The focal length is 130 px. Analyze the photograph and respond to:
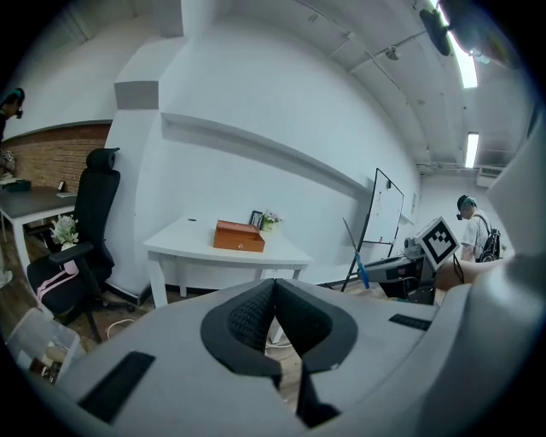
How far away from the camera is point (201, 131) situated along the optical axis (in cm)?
91.5

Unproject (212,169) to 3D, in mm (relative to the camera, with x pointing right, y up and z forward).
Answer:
(-544, 422, 1010)

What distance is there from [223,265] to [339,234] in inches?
63.47

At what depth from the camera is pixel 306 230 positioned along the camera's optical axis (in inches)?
57.57

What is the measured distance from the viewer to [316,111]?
1.110 metres

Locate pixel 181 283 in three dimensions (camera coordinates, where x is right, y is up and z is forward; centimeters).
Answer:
(-94.8, -66.7, 105.4)

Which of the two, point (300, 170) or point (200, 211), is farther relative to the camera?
point (300, 170)

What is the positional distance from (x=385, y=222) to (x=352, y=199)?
663 millimetres

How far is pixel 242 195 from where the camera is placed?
114.3 cm

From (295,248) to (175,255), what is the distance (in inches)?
27.43

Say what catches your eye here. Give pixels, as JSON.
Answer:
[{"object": "container", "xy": [240, 236]}]

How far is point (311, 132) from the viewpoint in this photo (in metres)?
1.124

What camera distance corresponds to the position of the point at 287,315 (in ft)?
0.280

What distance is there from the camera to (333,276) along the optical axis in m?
1.812

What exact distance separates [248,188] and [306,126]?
0.836 m

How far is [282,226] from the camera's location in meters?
1.339

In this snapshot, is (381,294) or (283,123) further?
(381,294)

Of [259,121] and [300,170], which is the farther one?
[300,170]
